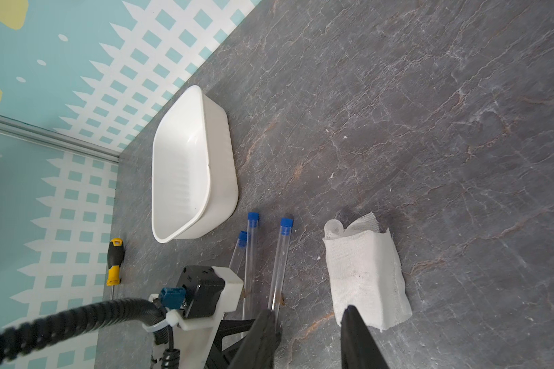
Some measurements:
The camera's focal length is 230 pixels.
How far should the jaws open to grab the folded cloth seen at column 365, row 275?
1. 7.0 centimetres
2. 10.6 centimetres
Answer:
1. 7.0 centimetres
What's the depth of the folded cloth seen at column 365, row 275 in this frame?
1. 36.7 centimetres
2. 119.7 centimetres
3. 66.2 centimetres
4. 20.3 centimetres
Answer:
4. 20.3 centimetres
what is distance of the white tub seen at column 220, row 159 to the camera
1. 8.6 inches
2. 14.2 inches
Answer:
2. 14.2 inches
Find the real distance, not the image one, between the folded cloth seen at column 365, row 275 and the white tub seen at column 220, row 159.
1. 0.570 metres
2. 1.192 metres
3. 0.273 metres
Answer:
3. 0.273 metres
